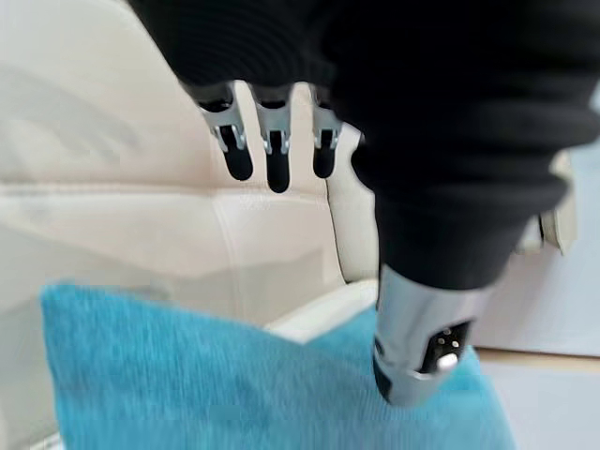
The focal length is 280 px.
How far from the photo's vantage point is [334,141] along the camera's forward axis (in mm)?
170

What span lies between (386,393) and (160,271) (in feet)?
0.732

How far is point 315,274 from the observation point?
471mm

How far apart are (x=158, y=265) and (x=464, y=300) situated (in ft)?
0.794

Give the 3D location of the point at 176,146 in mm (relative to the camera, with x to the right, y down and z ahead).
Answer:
(-124, -80, 266)

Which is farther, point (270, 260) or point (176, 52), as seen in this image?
point (270, 260)

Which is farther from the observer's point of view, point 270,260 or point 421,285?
point 270,260

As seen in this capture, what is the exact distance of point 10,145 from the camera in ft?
0.565

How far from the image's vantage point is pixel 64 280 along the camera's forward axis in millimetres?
188

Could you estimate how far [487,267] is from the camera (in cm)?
6.3

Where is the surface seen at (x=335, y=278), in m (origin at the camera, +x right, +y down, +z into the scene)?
(0.049, 0.088, 0.529)

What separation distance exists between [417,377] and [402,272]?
31 mm

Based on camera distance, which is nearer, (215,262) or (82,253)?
(82,253)

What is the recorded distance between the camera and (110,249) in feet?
0.698

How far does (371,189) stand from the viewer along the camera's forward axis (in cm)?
6.4

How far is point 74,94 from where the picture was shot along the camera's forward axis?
202mm

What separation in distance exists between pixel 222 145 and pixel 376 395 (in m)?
0.136

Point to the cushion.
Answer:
[188,383]
